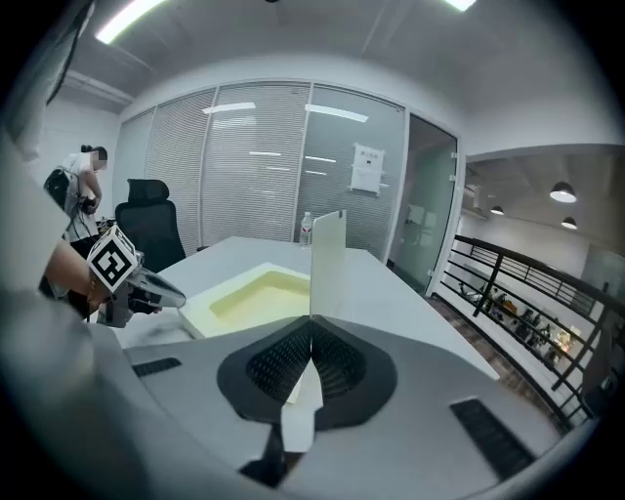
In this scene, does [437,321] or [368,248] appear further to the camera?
[368,248]

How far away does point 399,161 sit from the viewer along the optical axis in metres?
1.31

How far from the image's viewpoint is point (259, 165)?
128.5 centimetres

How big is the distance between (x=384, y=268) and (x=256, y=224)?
4.073ft

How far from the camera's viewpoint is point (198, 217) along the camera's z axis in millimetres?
1366

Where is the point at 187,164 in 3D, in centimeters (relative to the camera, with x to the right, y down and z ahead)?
(-139.3, -90.0, 120.4)

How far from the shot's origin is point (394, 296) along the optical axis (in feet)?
1.57

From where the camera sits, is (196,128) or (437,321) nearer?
(437,321)

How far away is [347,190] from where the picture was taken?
4.586 feet

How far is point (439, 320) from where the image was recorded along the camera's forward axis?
34.4cm

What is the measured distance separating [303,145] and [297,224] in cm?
78.0

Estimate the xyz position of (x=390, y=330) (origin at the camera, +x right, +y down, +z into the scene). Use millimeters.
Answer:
(193, 216, 321)

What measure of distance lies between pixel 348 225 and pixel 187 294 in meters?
1.41

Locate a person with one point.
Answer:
[82,176]

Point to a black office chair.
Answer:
(150, 230)

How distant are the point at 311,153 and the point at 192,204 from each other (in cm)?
138.6

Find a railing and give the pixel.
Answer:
(519, 292)

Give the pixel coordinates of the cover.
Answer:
(327, 260)

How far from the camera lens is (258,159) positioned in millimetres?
1268

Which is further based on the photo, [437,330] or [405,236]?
[405,236]

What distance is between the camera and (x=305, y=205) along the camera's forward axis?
1.42m
